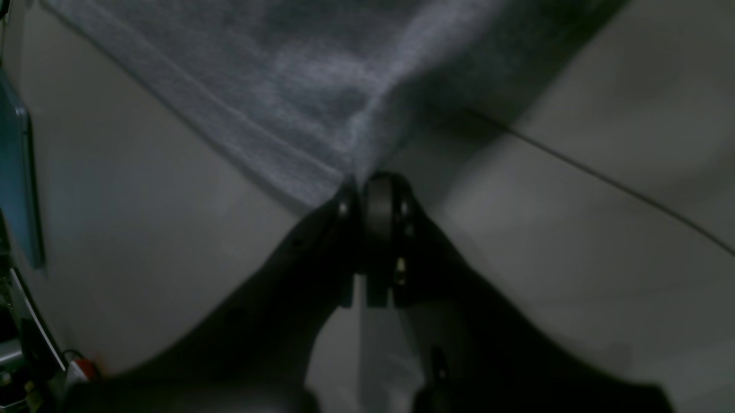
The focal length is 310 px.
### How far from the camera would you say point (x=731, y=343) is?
Around 7.6cm

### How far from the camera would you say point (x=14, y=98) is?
Around 20.5cm

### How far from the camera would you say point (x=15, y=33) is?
Around 18.5cm

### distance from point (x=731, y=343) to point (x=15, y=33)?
Around 35.9cm

